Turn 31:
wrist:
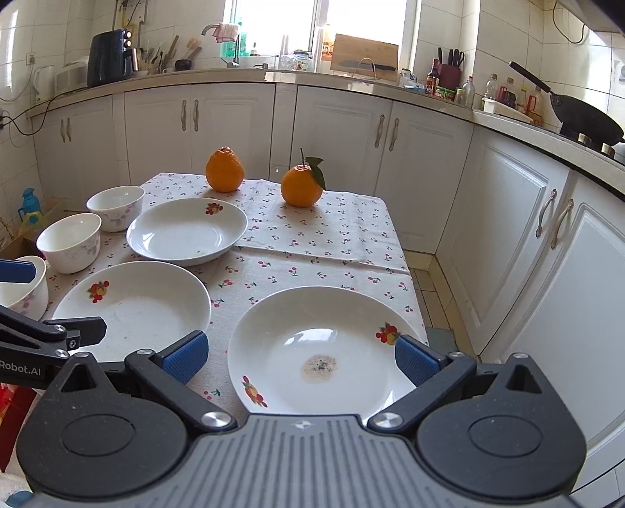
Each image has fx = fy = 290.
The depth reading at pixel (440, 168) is 110.3 cm.
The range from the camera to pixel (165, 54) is 122.9 cm.
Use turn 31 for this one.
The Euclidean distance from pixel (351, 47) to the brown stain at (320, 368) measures 159.0 cm.
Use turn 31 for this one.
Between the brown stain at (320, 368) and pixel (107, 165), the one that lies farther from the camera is pixel (107, 165).
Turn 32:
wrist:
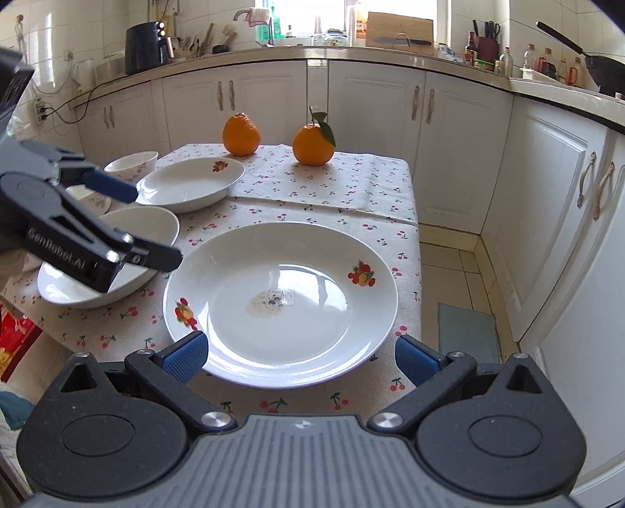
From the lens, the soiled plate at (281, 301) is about 24.2 cm away.
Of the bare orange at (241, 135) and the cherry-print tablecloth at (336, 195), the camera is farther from the bare orange.
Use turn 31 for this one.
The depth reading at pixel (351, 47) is 119.9 cm.
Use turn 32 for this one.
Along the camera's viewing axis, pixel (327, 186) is 45.0 cm out.
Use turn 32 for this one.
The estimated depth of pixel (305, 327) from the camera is 21.9 cm.
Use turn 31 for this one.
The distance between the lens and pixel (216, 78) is 94.4 cm.
